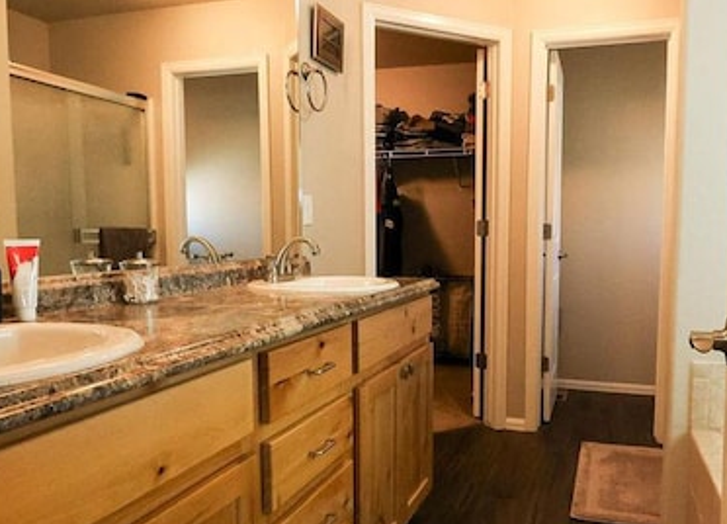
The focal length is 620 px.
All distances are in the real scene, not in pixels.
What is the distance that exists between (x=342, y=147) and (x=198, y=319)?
155 centimetres

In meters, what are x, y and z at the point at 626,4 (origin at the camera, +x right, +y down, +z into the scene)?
(1.27, -1.23, 3.07)

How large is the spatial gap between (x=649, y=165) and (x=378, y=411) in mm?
3005

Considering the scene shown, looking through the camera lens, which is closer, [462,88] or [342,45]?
[342,45]

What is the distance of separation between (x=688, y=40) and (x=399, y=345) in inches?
47.9

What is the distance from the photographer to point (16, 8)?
4.46 feet

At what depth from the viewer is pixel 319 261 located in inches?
102

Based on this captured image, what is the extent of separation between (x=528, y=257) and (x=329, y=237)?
46.2 inches

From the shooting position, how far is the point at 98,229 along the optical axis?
5.20 feet

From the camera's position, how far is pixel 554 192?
11.2 feet

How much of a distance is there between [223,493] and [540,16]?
292 cm

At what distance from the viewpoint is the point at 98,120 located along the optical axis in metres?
1.62

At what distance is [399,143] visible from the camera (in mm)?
4604

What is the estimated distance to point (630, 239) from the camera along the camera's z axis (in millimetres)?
4022

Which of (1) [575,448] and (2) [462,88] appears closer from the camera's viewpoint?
(1) [575,448]

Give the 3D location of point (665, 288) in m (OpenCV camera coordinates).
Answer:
(1.42, 0.13, 2.92)

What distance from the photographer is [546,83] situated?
321cm

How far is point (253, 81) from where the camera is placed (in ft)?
7.02

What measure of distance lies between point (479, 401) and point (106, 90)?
8.32 feet

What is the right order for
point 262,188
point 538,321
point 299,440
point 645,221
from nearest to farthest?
point 299,440 → point 262,188 → point 538,321 → point 645,221

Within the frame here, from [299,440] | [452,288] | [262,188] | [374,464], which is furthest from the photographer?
[452,288]

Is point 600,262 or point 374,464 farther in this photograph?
point 600,262

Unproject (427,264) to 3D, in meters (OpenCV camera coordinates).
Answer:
(0.52, 0.03, 5.06)
